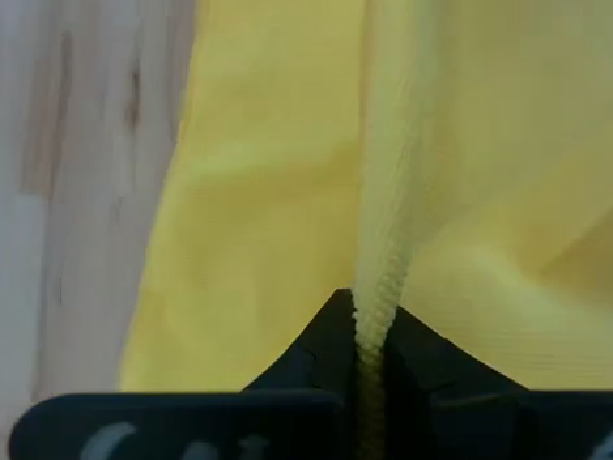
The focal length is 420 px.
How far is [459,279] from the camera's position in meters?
0.15

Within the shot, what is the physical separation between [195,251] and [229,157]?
4.6 centimetres

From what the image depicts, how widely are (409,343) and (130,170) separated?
178mm

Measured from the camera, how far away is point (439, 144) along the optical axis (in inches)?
6.12

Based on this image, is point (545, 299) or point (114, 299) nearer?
point (545, 299)

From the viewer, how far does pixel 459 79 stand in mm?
154

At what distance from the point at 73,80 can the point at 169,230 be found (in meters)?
0.10

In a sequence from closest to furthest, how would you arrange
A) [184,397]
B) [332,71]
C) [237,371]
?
[184,397] → [332,71] → [237,371]

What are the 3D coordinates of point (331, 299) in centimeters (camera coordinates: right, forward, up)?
(0.6, 10.0, -1.7)

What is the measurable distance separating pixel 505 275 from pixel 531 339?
0.03m

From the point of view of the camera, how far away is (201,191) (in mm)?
188

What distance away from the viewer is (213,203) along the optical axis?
18.8cm

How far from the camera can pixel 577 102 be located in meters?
0.15

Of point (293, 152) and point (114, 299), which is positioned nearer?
point (293, 152)

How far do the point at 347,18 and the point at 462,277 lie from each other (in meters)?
0.11

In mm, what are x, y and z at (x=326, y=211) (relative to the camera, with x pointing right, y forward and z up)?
(8, 175, 8)

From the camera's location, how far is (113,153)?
0.695ft

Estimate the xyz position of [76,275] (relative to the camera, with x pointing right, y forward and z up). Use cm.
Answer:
(-12.0, 22.2, -2.4)

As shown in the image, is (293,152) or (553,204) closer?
(553,204)

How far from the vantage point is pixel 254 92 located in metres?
0.18

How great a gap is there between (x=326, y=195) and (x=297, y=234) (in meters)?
0.02

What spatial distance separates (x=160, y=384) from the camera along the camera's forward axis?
205 millimetres

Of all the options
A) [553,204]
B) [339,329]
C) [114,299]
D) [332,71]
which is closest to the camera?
[339,329]
